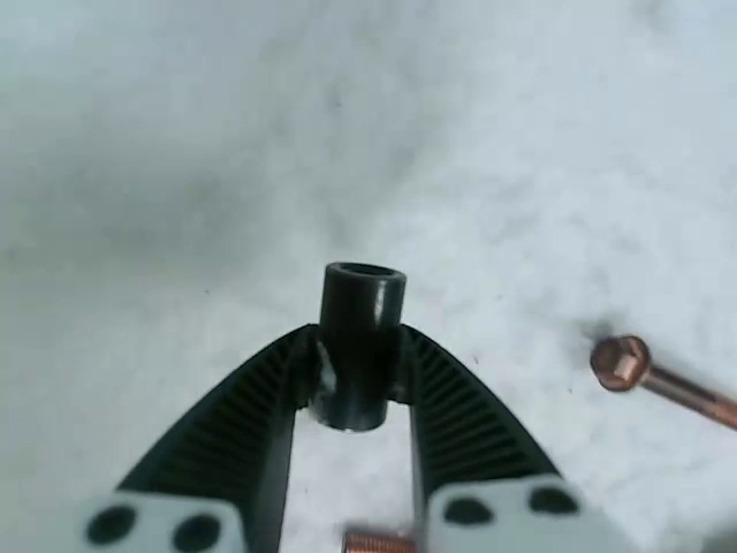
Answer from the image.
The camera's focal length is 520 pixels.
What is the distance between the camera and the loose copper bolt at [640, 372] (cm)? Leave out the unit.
15.8

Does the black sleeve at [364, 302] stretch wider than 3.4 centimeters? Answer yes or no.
No

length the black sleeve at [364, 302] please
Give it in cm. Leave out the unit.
4.0

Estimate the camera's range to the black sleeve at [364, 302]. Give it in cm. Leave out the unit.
11.8

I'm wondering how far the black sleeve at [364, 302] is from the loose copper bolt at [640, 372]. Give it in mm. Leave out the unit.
94

